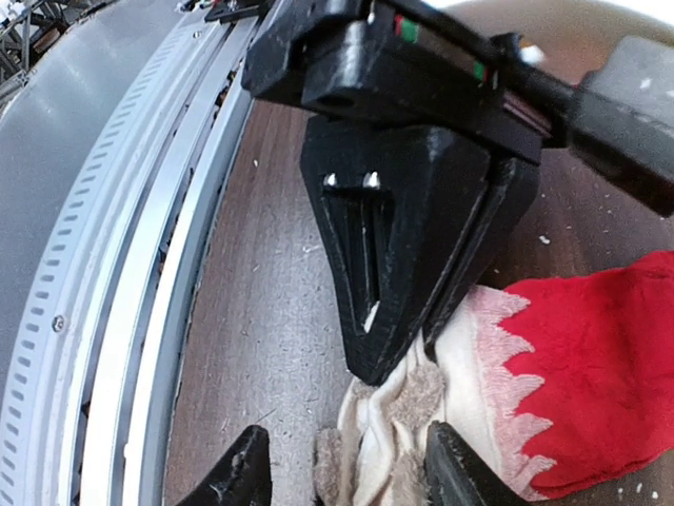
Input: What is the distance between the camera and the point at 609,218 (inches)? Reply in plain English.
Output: The point at 609,218 lies at roughly 5.3 inches from the camera.
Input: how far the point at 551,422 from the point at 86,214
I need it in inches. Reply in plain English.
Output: The actual distance between the point at 551,422 and the point at 86,214 is close to 10.6 inches.
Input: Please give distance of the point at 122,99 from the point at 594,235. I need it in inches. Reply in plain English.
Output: distance from the point at 122,99 to the point at 594,235 is roughly 14.2 inches
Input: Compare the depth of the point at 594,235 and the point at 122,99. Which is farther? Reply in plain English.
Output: Of the point at 594,235 and the point at 122,99, the more remote from the camera is the point at 122,99.
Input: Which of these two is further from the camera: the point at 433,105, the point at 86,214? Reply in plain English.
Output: Comparing how far the point at 433,105 and the point at 86,214 are from the camera, the farther is the point at 86,214.
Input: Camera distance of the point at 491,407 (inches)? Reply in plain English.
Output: The point at 491,407 is at a depth of 3.8 inches.
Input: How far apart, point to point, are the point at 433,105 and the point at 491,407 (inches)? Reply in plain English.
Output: The estimated distance from the point at 491,407 to the point at 433,105 is 3.4 inches.
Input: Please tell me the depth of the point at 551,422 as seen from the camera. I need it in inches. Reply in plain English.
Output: The distance from the camera to the point at 551,422 is 3.6 inches.
